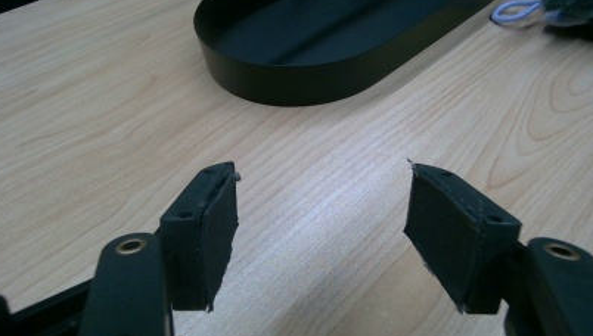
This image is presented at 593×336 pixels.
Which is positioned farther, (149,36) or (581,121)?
(149,36)

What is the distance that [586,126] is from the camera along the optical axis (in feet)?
0.592

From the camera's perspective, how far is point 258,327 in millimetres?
129

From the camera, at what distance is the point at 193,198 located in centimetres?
8.2

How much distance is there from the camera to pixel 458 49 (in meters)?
0.233

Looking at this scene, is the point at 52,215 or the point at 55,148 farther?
the point at 55,148

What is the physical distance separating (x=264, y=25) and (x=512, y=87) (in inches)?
7.39

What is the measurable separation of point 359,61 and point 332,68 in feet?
0.059

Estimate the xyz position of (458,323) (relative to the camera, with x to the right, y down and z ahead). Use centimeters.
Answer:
(6.3, 6.1, 12.4)

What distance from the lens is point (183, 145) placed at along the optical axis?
194 millimetres

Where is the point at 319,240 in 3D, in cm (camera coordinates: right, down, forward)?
(1.1, 3.4, 15.0)

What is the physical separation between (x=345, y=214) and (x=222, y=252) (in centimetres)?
8.2

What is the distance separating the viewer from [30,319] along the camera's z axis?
0.195ft

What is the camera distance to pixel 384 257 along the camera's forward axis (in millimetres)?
143

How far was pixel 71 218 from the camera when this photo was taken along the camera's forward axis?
167 mm

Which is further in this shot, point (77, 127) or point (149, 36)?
point (149, 36)
